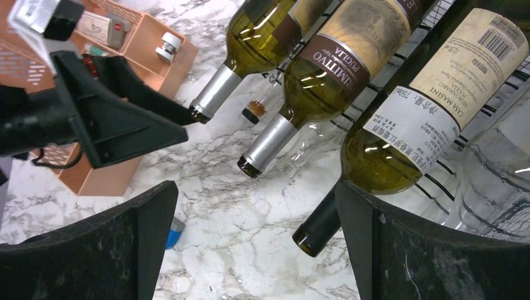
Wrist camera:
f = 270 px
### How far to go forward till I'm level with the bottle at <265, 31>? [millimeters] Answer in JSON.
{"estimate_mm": 195}

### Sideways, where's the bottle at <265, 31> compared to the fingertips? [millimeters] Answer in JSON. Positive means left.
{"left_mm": -5}

